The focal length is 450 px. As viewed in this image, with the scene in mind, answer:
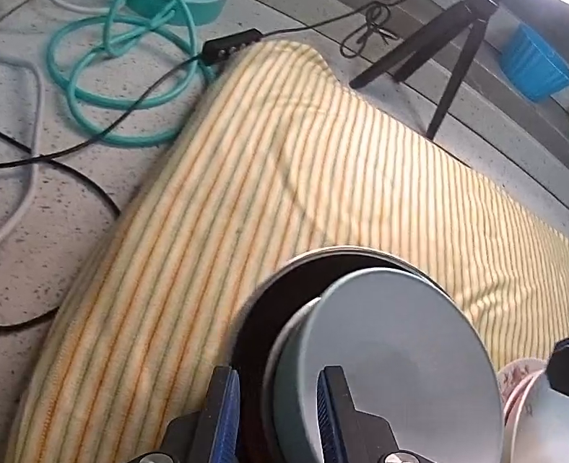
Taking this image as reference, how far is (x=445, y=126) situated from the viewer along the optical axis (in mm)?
538

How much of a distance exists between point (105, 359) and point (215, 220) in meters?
0.11

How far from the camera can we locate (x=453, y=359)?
0.17m

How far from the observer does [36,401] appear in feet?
0.56

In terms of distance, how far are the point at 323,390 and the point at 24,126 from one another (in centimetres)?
28.3

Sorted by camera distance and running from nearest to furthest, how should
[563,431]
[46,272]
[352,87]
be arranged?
[46,272]
[563,431]
[352,87]

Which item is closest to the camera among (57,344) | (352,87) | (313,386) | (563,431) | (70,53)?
(313,386)

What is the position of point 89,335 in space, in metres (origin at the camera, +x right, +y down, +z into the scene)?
(-0.096, 0.050, 0.198)

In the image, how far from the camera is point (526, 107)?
533 millimetres

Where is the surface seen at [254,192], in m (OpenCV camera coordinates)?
(-0.020, -0.026, 0.290)

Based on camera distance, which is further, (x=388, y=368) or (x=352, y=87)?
(x=352, y=87)

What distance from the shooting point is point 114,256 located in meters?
0.23

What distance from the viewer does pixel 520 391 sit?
0.805 feet

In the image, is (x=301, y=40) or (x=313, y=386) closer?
(x=313, y=386)

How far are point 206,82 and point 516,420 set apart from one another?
35.3cm

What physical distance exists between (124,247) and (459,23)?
1.262ft

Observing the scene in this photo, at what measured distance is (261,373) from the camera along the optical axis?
6.13 inches

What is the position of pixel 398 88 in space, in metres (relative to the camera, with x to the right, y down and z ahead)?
(0.145, -0.183, 0.532)

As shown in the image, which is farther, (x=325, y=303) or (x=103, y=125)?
(x=103, y=125)

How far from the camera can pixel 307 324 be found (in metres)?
0.15

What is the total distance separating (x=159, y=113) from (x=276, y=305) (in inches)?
8.80

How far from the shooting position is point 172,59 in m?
0.38

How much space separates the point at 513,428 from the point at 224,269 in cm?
19.6
